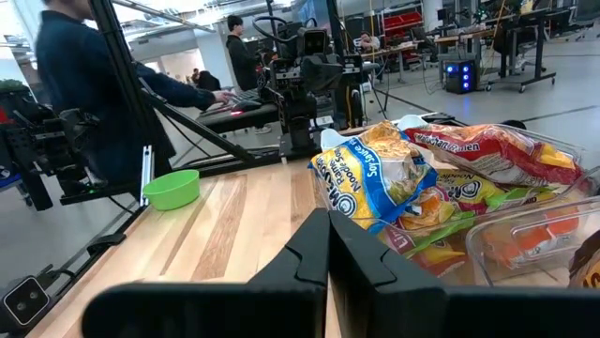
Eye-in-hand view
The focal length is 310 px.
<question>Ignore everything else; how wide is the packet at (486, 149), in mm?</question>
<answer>about 47 mm</answer>
